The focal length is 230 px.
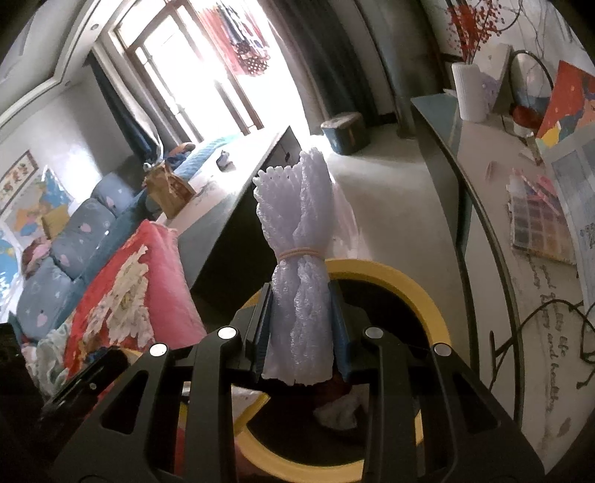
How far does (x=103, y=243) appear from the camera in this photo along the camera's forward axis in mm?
1614

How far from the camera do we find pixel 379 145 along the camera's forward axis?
147.0 centimetres

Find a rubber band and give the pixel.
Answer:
(300,253)

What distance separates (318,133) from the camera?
1791mm

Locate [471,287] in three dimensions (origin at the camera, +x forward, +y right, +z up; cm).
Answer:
(45.6, 44.6, -13.0)

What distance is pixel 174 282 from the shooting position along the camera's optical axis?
420 millimetres

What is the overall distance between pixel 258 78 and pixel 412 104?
2.183 meters

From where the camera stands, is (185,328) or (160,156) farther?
(160,156)

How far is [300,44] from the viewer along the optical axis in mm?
1238

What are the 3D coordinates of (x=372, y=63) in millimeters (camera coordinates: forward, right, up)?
(1276, 550, 1286)

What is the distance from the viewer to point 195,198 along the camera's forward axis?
1025 mm

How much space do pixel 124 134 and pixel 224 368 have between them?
121.74 inches

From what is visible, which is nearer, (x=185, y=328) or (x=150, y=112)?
(x=185, y=328)

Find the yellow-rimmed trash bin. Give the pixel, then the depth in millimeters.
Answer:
[420, 293], 207 millimeters

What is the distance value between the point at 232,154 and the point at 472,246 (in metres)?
1.299

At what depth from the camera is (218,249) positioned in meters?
0.655

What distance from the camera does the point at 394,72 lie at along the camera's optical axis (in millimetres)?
1087

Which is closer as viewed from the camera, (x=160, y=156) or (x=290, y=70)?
(x=290, y=70)

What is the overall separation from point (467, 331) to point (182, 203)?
4.132ft
